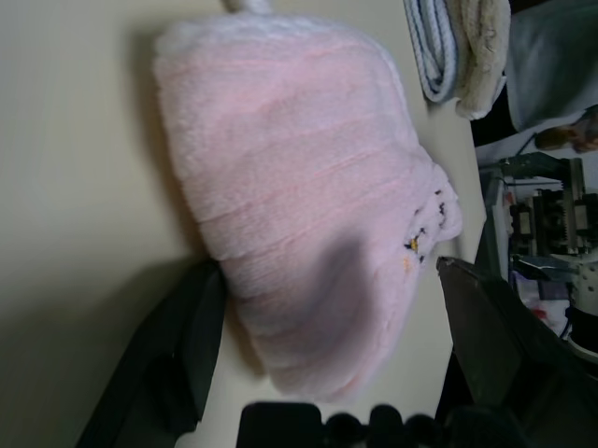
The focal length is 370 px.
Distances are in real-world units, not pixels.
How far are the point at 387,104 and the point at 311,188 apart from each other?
0.058 m

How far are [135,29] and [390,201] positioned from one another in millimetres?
100

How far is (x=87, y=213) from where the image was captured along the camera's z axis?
0.291 feet

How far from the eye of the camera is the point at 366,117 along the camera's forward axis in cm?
13.1

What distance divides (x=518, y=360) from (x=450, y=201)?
0.130 metres

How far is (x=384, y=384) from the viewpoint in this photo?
9.29 inches

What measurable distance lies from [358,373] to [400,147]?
0.289 ft

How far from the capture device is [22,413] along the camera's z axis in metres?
0.075

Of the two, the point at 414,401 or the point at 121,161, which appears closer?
the point at 121,161

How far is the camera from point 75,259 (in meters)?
0.086

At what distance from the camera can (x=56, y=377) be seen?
0.081m

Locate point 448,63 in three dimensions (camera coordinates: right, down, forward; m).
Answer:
(0.148, -0.164, 0.358)

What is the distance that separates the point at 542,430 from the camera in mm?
70

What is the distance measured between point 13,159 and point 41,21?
1.34 inches

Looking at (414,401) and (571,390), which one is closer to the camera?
(571,390)

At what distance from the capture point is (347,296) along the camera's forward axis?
0.122m

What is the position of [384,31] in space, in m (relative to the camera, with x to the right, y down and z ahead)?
(0.071, -0.163, 0.300)

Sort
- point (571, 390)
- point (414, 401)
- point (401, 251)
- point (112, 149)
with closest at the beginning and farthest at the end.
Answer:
point (571, 390) → point (112, 149) → point (401, 251) → point (414, 401)

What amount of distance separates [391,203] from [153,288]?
88mm

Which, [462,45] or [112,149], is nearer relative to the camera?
[112,149]

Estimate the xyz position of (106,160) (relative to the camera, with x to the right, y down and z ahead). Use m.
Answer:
(-0.049, -0.018, 0.093)

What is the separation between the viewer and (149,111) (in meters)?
0.105

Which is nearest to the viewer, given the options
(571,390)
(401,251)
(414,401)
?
(571,390)
